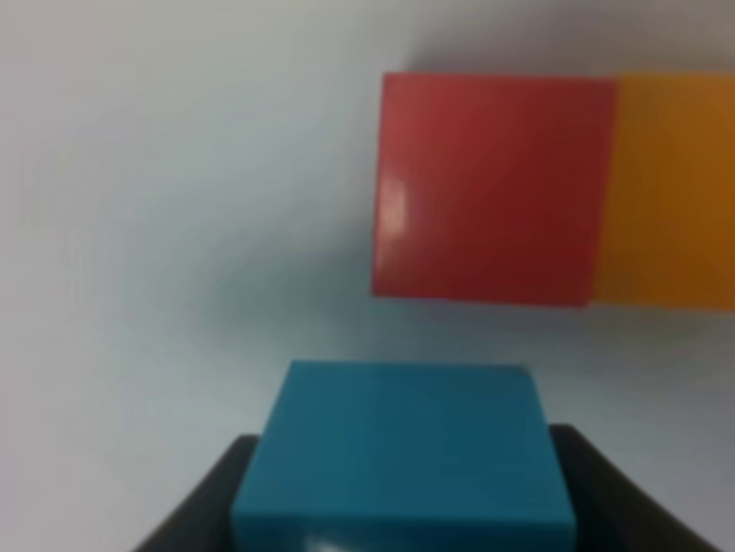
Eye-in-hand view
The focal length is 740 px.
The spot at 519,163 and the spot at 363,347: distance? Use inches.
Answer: 2.8
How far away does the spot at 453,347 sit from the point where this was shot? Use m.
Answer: 0.181
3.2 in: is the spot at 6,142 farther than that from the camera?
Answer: Yep
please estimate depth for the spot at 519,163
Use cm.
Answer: 13.0
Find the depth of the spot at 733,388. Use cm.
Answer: 17.6
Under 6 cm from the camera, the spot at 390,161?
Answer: Nope
